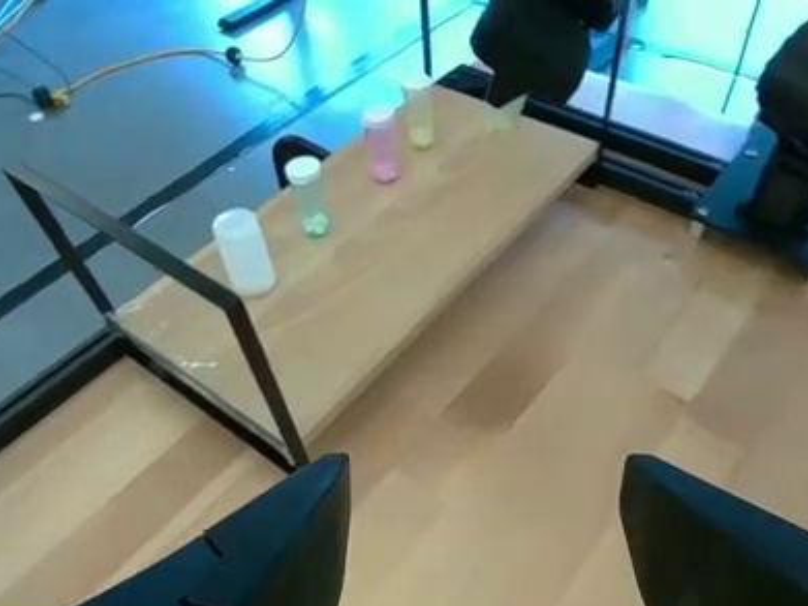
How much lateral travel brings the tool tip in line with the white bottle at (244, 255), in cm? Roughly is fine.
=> 14 centimeters left.
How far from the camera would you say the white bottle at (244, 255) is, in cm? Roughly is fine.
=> Roughly 48 centimeters from the viewpoint.
